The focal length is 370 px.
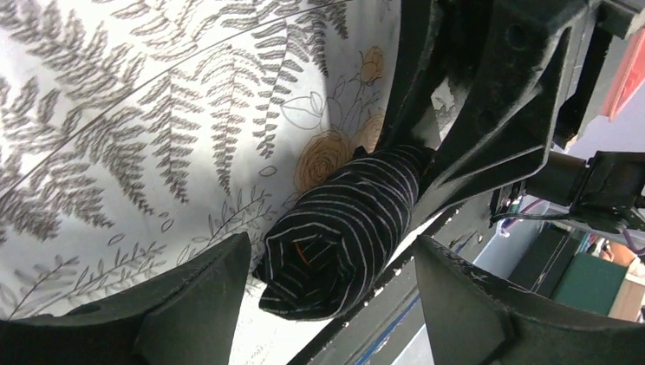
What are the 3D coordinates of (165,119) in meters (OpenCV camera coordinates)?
(-0.050, -0.020, 0.120)

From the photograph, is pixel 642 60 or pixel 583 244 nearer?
pixel 642 60

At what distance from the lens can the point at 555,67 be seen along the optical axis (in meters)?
0.114

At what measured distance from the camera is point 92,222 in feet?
0.373

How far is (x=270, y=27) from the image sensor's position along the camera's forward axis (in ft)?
0.454

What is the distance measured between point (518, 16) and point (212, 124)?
101 mm

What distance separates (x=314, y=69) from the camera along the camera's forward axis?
16.1 centimetres

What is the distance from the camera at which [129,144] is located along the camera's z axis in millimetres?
115

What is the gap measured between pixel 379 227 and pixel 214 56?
8.4cm

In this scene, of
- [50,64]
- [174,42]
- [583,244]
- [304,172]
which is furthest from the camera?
[583,244]

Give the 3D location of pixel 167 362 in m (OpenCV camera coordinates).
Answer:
(-0.032, 0.037, 0.076)

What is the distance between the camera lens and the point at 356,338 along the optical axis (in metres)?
0.279

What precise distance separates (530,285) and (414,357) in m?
0.390

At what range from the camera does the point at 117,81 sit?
107 millimetres

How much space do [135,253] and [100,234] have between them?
0.014m

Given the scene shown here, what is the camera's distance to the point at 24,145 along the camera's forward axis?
0.096 meters

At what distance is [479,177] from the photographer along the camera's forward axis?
0.181 meters

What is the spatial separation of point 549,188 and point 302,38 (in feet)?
1.356

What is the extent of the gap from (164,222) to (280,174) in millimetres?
53

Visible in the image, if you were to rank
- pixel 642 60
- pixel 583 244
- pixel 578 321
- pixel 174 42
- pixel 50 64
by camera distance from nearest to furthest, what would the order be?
pixel 578 321 < pixel 50 64 < pixel 174 42 < pixel 642 60 < pixel 583 244

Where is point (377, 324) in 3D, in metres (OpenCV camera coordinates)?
(0.045, 0.117, 0.301)

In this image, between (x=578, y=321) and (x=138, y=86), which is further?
(x=138, y=86)

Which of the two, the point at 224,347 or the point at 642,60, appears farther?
the point at 642,60
